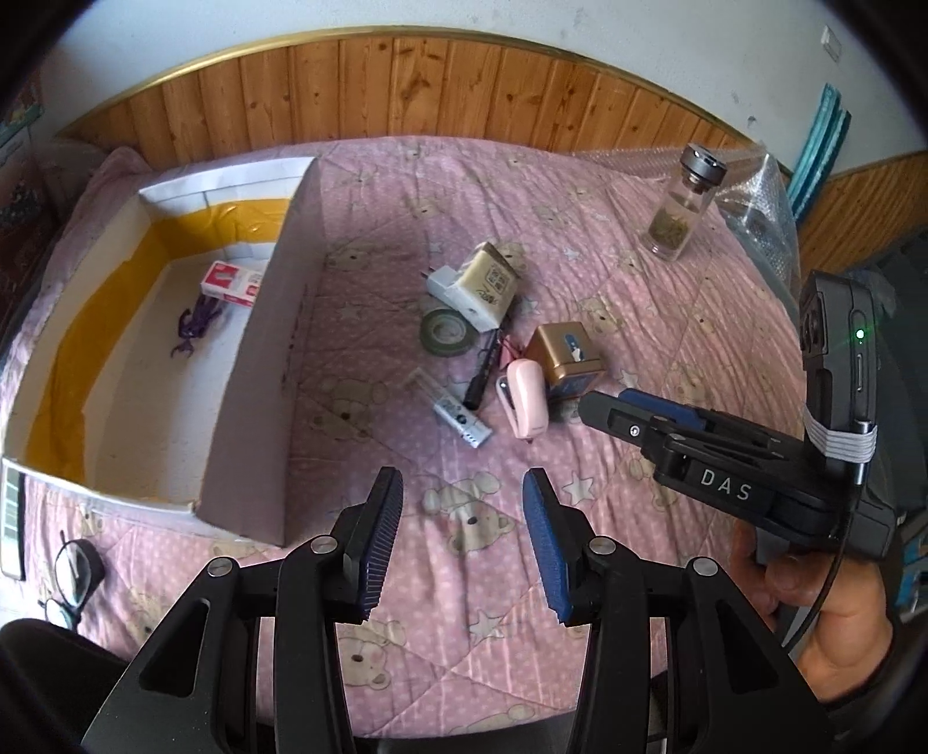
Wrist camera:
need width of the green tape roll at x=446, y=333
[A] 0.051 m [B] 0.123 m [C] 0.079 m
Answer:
A
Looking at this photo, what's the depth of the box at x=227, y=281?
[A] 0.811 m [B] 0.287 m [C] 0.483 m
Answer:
B
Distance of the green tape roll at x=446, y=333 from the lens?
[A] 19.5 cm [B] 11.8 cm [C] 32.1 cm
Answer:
C
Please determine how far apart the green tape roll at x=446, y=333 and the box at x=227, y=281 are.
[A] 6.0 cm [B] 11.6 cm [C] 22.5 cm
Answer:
C
